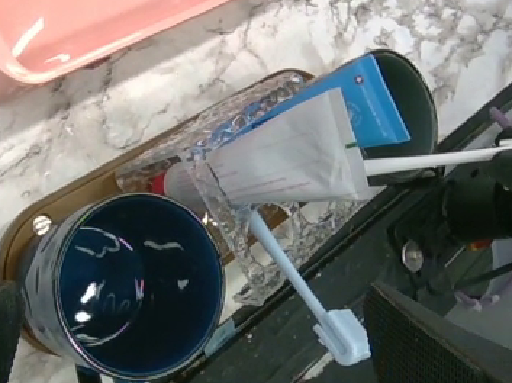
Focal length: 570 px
Query: For alignment with the dark blue mug at <121, 282>, what lateral step should the arm take?
Result: 5.1 centimetres to the left.
Query: what's the forward distance to the dark blue mug at <121, 282> from the fingertips along the approach axis
Result: 11.1 centimetres.
